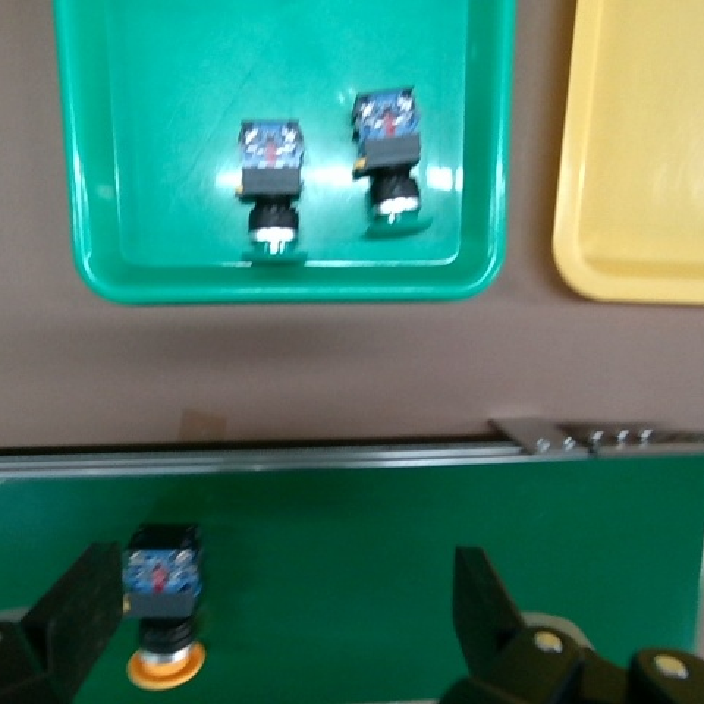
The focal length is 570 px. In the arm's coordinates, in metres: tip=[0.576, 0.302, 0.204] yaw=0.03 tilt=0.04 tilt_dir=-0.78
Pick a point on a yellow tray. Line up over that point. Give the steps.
Yellow tray: pixel (676, 206)
Going straight down, the gripper lands at: (302, 399)
Error right in the picture ≈ 0.241 m
Error up in the picture ≈ 0.121 m
Picture right, in the arm's axes = (cos(yaw), sin(yaw)) = (cos(0.03), sin(0.03)) = (1.000, 0.030)
Picture up, in the arm's axes = (-sin(yaw), cos(yaw)) = (-0.030, 1.000)
Move = error right · picture right + error up · picture up = 0.241 · (1.000, 0.030) + 0.121 · (-0.030, 1.000) = (0.237, 0.128) m
Target = tip + move = (0.576, 0.302) + (0.237, 0.128) = (0.813, 0.430) m
Distance to move = √(0.237² + 0.128²) = 0.269 m
Already lined up (within 0.02 m)? 0.269 ≥ 0.02, so no
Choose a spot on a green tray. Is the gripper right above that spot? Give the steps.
Green tray: pixel (162, 77)
Going straight down, the gripper lands at: (302, 399)
Error right in the picture ≈ -0.078 m
Error up in the picture ≈ 0.198 m
Picture right, in the arm's axes = (cos(yaw), sin(yaw)) = (cos(0.03), sin(0.03)) = (1.000, 0.030)
Picture up, in the arm's axes = (-sin(yaw), cos(yaw)) = (-0.030, 1.000)
Move = error right · picture right + error up · picture up = -0.078 · (1.000, 0.030) + 0.198 · (-0.030, 1.000) = (-0.084, 0.196) m
Target = tip + move = (0.576, 0.302) + (-0.084, 0.196) = (0.492, 0.498) m
Distance to move = √((-0.084)² + 0.196²) = 0.213 m
Lined up (within 0.02 m)? 0.213 ≥ 0.02, so no
